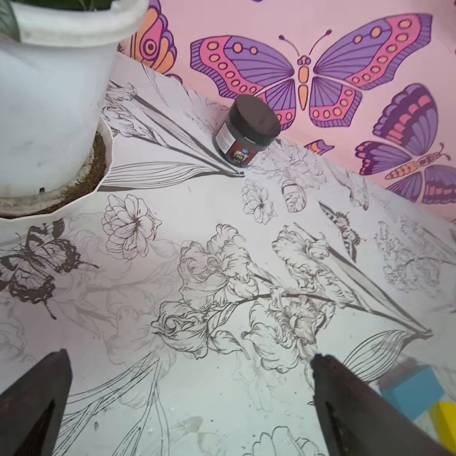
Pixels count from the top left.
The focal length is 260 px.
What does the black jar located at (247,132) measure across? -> Around 2.4 inches.
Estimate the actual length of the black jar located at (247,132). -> Around 3.4 inches.
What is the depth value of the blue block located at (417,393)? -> Around 10.9 inches.
